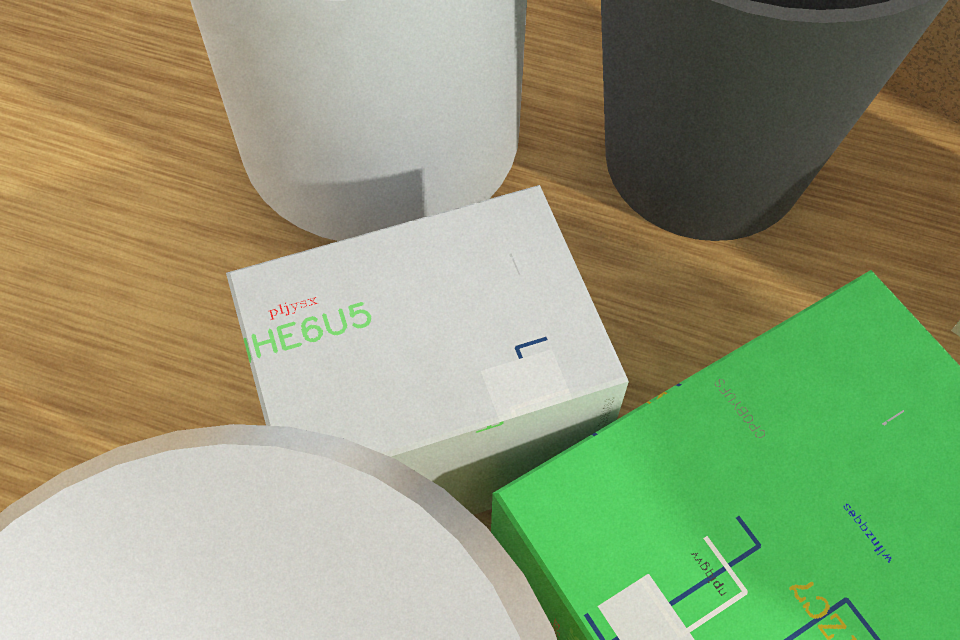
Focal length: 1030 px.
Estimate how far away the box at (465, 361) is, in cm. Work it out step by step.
Real size ≈ 6.3 cm
Edge pixels: (264, 417), (602, 323)
Size in pixels = √((602 - 264)² + (417 - 323)²) = 351 px
Depth = focal length × real size / size in pixels = 1030 × 6.3 / 351 = 18.5 cm
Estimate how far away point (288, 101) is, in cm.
20.6
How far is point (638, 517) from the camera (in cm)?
18.3
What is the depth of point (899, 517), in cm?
18.3
